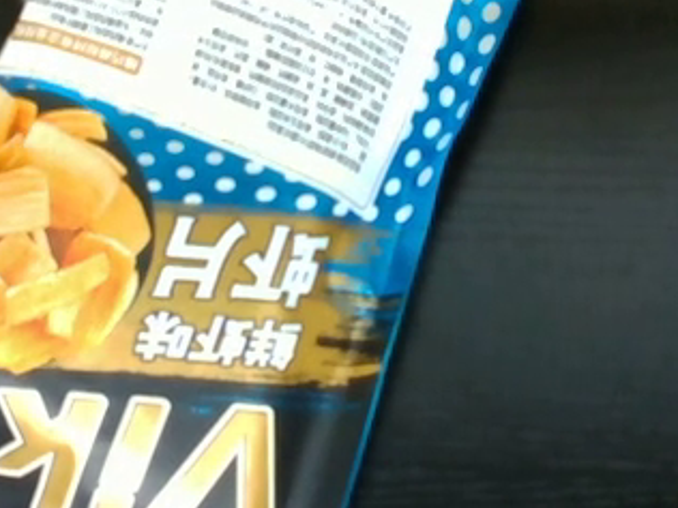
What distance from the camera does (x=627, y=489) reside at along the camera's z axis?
1.054ft

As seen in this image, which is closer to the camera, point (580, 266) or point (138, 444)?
point (138, 444)

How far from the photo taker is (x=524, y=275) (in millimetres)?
343

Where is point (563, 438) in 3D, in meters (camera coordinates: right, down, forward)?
(0.056, 0.046, 0.326)

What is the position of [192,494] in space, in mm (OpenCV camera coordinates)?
(-34, 56, 301)

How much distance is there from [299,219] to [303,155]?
0.052 feet

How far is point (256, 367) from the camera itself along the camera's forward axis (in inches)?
12.10

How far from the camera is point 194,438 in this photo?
302 mm

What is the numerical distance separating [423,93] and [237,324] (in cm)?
7.9

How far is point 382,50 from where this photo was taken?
0.332 meters

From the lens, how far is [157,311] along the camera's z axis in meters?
0.305

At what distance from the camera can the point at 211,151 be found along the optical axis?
12.32 inches

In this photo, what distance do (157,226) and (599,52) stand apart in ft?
0.456

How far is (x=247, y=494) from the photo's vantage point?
30.3 cm

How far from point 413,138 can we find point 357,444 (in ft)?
0.261

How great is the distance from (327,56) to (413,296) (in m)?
0.066

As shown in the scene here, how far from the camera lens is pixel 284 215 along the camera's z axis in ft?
1.033

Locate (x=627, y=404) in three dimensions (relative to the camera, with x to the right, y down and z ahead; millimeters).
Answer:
(72, 38, 329)

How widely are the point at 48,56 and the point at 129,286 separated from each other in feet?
0.198
